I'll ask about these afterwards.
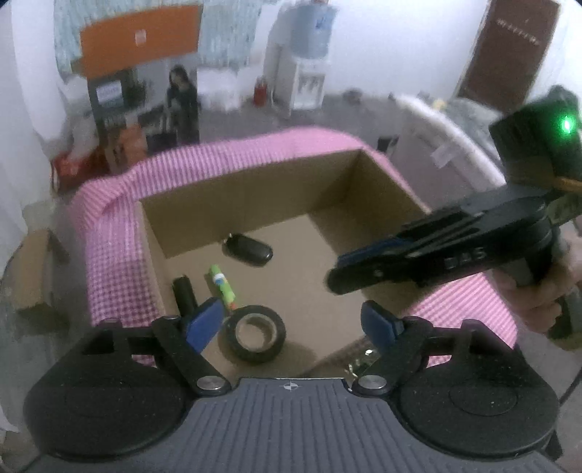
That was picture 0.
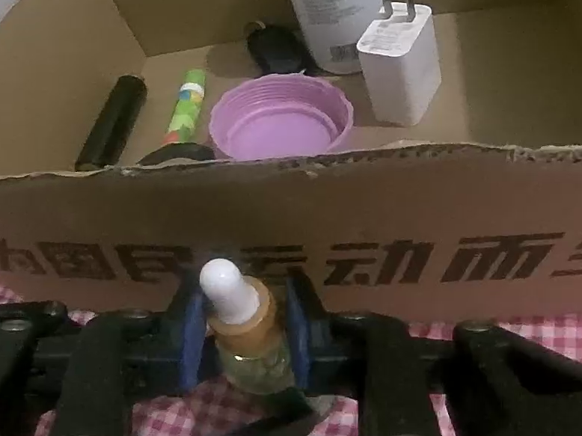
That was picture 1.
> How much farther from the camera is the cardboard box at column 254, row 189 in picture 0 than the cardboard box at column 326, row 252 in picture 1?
15.2 centimetres.
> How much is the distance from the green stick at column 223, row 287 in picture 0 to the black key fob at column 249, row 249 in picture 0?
~6.1 centimetres.
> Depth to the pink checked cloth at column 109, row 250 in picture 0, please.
~30.7 centimetres.
